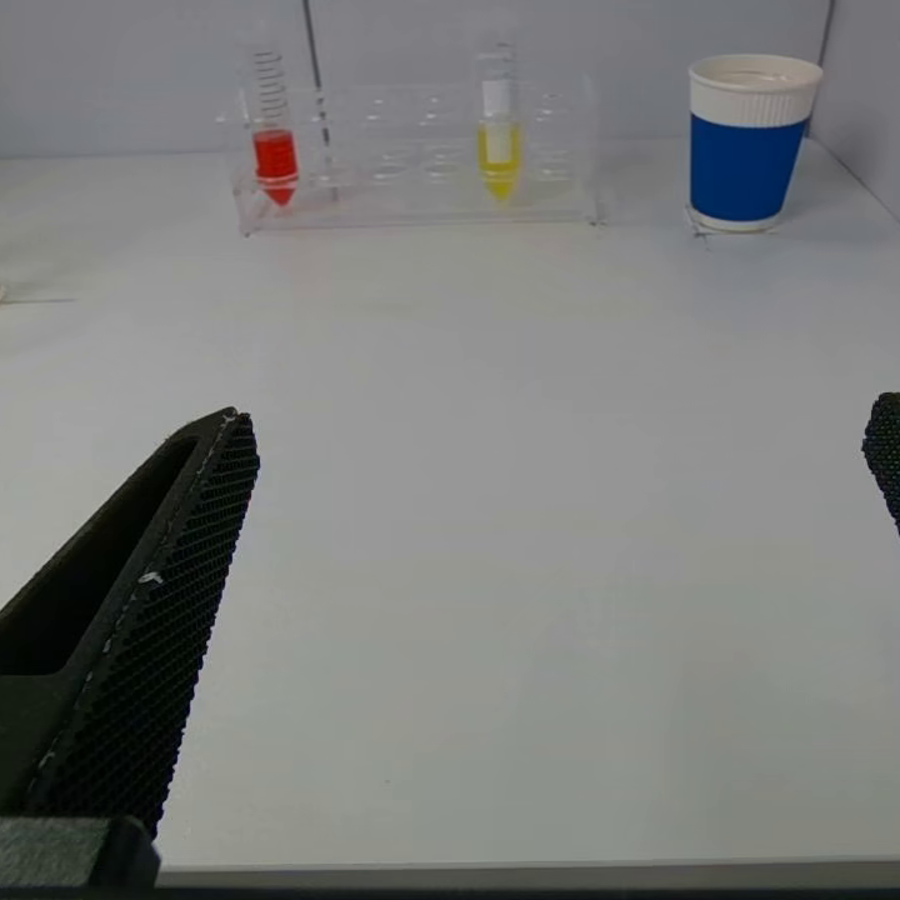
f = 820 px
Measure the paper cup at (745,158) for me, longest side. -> 11.0 centimeters
